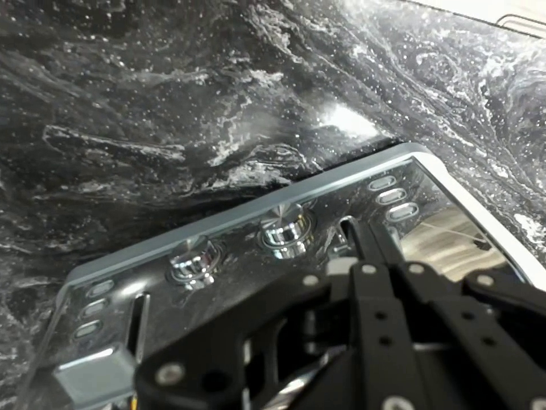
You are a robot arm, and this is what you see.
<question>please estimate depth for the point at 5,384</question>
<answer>~343 millimeters</answer>
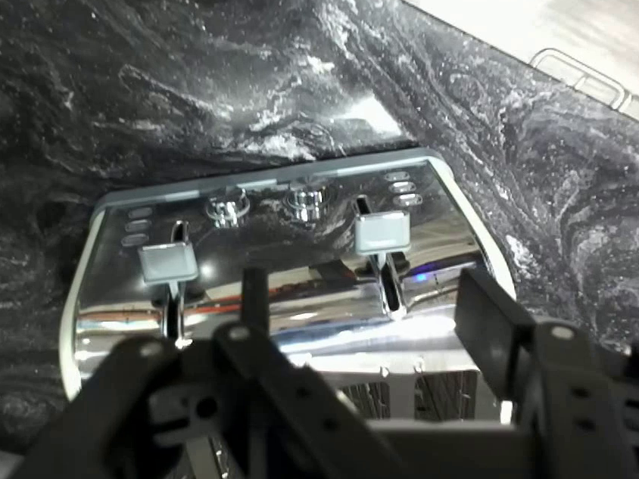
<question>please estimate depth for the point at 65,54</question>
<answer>~359 millimeters</answer>
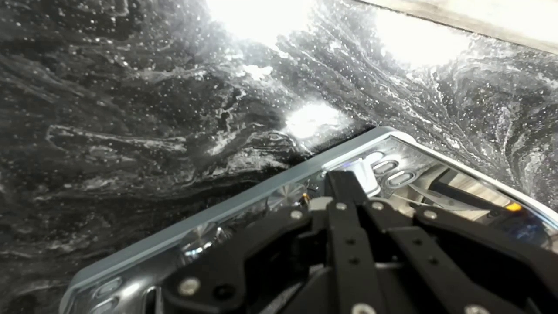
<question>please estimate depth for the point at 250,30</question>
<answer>~211 millimeters</answer>
